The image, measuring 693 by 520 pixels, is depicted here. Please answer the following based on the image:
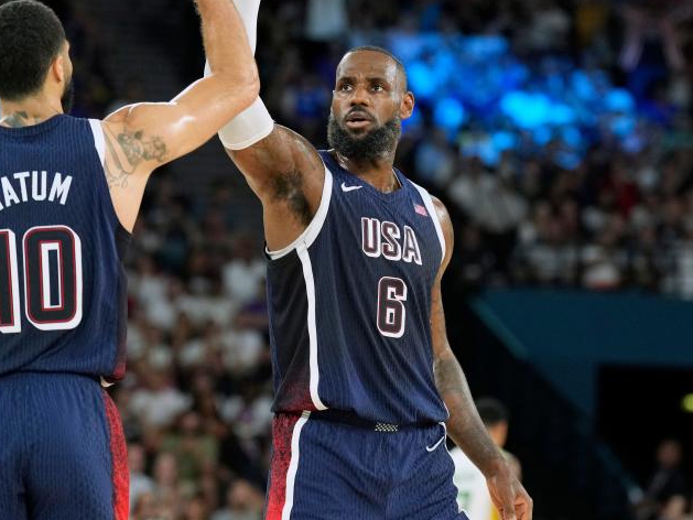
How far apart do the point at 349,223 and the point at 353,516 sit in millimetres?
998

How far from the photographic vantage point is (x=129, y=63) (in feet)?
79.6

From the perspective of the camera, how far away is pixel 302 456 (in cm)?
670

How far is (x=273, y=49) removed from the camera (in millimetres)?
23657

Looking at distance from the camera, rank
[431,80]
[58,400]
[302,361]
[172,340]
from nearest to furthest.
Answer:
[58,400], [302,361], [172,340], [431,80]

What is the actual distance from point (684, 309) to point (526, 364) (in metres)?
2.22

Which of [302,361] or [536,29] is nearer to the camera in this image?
[302,361]

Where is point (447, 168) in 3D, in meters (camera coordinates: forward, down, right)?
(22.11, -1.03, 1.13)

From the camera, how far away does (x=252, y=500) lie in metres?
16.6

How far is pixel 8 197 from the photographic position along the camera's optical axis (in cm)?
571

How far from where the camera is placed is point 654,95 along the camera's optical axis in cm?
2471

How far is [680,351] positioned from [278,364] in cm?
1561

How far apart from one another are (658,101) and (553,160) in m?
2.36

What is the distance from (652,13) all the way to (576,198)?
163 inches

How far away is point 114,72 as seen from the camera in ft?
77.5

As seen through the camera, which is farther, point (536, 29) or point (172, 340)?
point (536, 29)

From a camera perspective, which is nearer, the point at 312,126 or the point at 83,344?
the point at 83,344

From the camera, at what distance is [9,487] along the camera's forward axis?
5650mm

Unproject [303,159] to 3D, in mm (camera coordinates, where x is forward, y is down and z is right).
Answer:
(6750, -345, -147)

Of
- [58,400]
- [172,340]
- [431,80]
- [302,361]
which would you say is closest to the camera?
[58,400]

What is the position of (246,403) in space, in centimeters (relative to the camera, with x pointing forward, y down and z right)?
(1915, 139, -97)

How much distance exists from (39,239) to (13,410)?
50cm
